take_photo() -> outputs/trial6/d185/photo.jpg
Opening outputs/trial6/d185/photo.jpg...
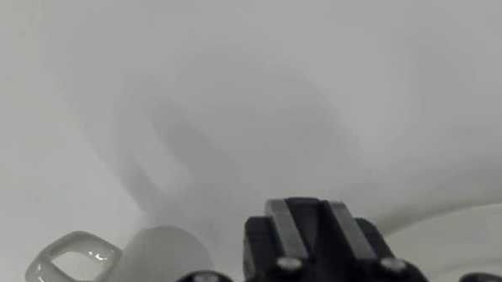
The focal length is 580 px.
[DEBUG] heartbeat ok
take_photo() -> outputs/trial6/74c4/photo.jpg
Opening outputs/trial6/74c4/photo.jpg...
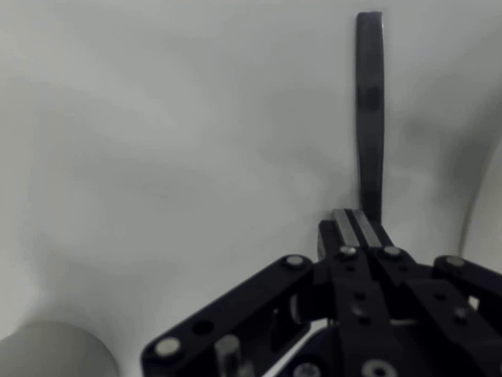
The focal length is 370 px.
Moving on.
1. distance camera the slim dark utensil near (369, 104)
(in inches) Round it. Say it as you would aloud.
six inches
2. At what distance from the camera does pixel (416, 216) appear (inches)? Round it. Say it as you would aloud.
six inches
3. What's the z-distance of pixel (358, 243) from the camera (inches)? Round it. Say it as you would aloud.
five inches
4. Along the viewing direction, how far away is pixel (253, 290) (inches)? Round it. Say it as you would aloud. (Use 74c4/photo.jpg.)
four inches
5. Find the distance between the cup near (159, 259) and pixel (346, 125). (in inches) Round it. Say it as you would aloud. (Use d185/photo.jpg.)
five inches
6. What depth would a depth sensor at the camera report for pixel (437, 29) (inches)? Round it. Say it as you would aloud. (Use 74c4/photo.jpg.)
six inches
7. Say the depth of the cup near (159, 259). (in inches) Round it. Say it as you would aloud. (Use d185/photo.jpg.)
twelve inches
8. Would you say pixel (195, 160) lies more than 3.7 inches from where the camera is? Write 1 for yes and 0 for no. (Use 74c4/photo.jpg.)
1
